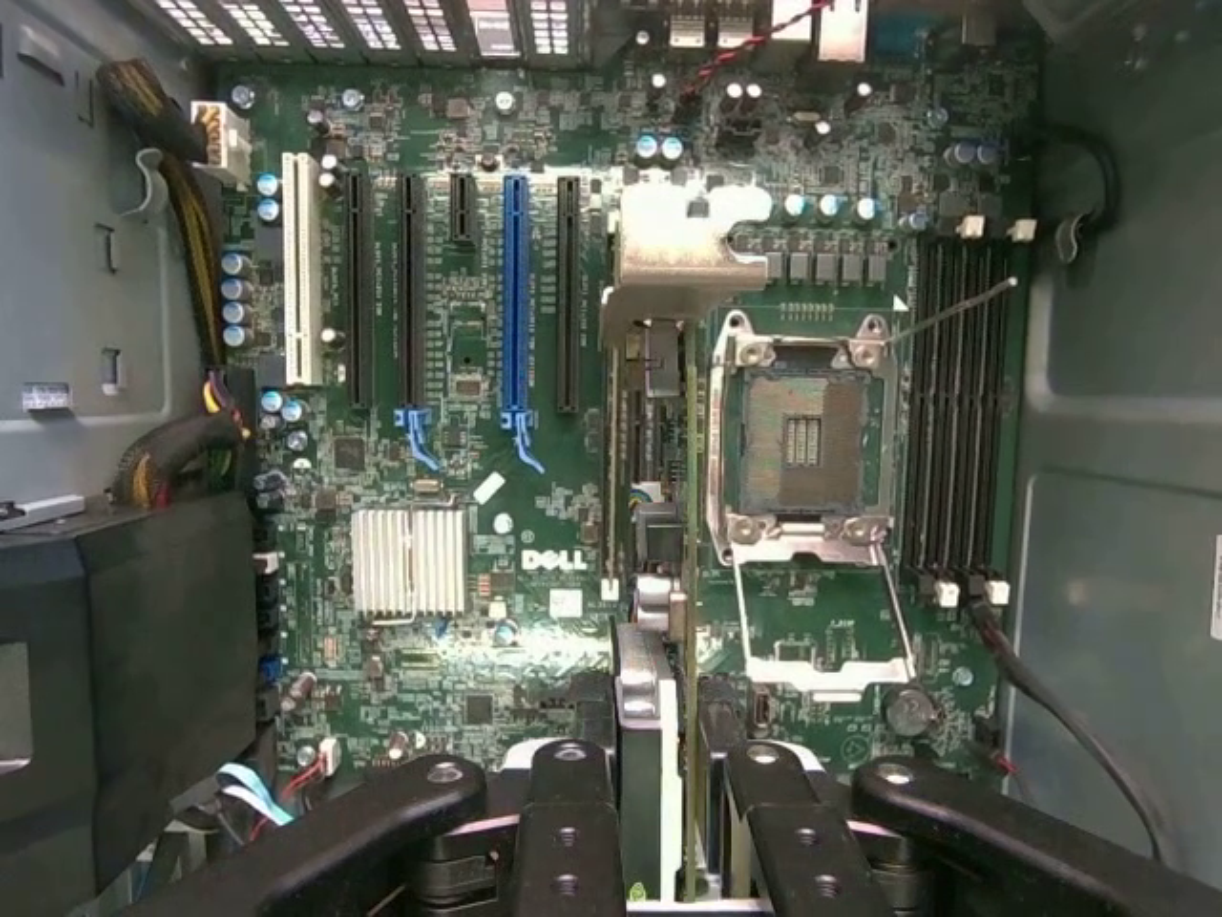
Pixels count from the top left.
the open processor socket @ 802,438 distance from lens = 30.5 centimeters.
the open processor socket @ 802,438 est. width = 7.6 centimeters.
